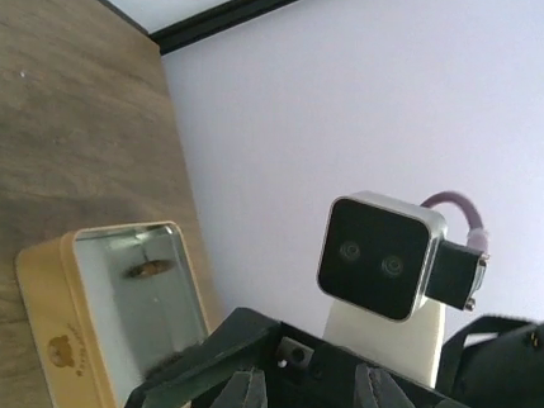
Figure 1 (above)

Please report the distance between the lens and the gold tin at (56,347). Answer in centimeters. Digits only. 40.4
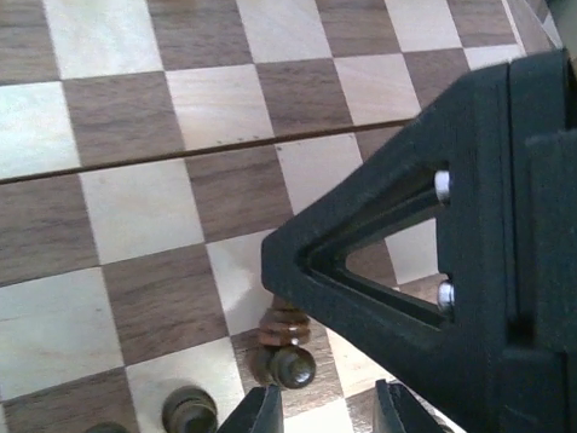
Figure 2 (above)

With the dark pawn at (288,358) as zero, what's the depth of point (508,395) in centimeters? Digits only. -6.6
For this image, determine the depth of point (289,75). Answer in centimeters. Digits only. 17.2
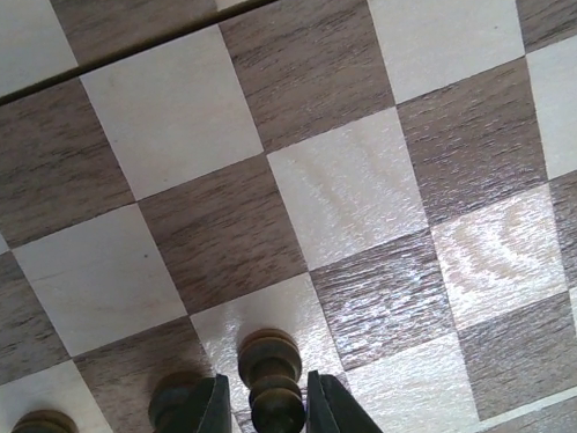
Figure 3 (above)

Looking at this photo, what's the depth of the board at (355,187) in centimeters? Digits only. 10.5
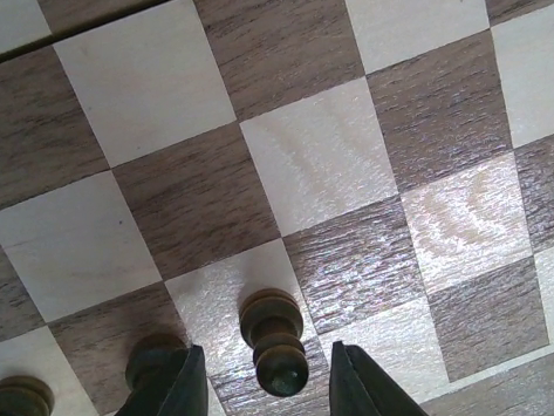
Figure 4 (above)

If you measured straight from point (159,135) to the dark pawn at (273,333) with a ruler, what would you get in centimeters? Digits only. 5.1
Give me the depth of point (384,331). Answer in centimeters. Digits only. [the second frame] 9.9
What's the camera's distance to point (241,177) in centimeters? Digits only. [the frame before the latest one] 10.1
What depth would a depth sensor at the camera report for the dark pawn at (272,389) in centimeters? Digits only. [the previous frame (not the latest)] 9.1
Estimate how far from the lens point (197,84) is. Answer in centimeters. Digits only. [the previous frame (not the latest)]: 9.6
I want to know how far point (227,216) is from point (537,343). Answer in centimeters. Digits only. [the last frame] 9.6
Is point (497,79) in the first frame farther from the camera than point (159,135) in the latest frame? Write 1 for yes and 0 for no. 1
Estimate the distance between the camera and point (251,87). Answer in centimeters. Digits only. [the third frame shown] 9.7
